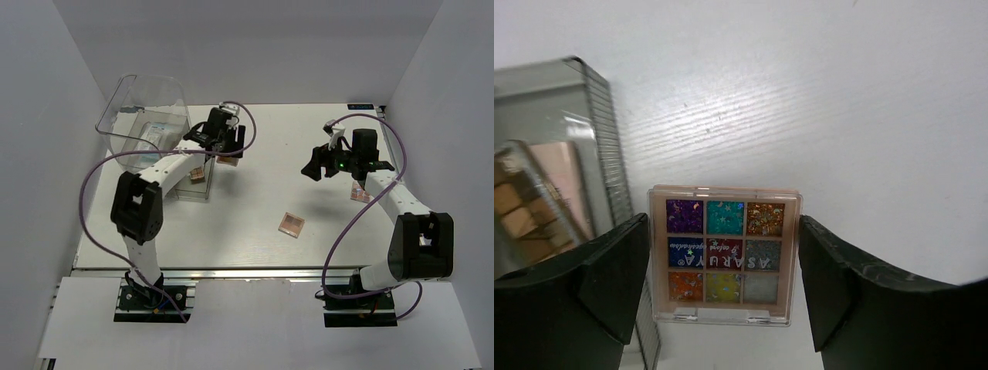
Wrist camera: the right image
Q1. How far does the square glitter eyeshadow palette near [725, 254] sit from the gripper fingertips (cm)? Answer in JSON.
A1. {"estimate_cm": 1.6}

